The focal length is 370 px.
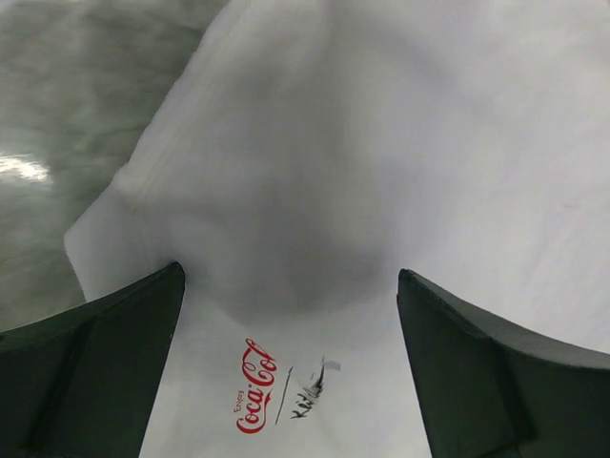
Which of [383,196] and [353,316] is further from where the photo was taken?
[353,316]

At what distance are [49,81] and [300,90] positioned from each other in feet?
0.265

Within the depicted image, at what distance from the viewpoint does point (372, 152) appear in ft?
0.527

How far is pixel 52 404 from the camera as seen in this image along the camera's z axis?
0.074m

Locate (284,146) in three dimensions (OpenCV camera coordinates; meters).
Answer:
(-0.007, -0.033, 0.146)

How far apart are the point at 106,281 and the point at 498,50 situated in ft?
0.621

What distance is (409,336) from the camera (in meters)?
0.132

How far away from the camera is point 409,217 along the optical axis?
0.605 feet

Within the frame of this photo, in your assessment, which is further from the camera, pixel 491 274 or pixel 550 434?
pixel 491 274

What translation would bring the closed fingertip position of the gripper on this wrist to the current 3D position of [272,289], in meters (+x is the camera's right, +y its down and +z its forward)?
(-0.009, 0.009, 0.021)

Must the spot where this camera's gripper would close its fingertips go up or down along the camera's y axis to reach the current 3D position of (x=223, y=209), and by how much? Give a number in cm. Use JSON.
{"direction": "up", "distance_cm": 2.6}

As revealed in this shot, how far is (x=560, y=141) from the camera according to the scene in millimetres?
200

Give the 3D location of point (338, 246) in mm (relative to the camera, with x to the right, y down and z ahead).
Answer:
(16, 7, 175)

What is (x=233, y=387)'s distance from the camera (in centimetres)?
18.7

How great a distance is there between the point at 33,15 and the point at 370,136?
0.119 meters

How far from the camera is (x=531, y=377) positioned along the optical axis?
0.200 feet

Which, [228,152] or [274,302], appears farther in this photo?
[274,302]

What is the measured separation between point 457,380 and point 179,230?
4.23 inches

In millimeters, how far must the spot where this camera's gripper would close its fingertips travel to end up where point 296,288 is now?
28

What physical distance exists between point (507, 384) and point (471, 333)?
1.7cm

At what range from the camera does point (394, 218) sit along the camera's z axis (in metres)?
0.181

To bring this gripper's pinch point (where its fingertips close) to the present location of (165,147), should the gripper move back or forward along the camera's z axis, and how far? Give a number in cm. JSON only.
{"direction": "back", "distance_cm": 2.0}

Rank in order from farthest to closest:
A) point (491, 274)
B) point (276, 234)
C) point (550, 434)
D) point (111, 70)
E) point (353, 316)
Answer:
point (491, 274) → point (353, 316) → point (276, 234) → point (111, 70) → point (550, 434)

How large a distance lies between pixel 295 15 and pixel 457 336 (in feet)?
0.372

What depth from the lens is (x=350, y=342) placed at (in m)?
0.206

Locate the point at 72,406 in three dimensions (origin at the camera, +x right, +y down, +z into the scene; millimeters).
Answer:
(-50, 38, 80)

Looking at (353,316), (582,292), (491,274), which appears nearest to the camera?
(353,316)
